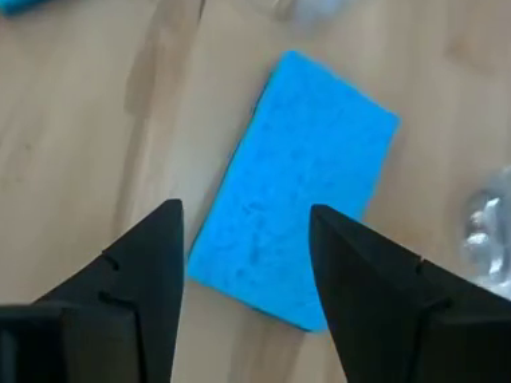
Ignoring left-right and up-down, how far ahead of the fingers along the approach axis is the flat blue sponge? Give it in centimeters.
7.5 cm
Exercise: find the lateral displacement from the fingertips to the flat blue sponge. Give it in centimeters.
2.7 cm to the right
